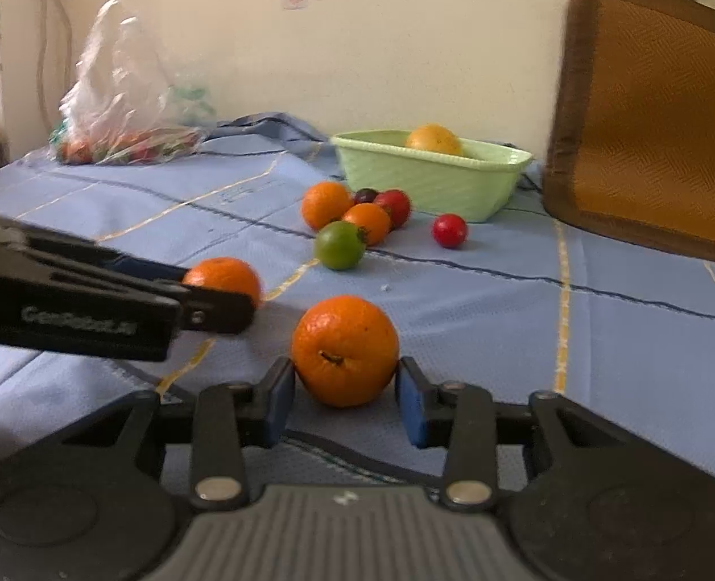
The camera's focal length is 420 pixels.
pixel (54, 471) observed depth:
5.2 centimetres
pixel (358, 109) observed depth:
52.7 centimetres
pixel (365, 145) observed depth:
34.4 centimetres
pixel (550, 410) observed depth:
8.3 centimetres
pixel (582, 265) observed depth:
28.5 centimetres
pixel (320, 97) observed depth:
53.5 centimetres
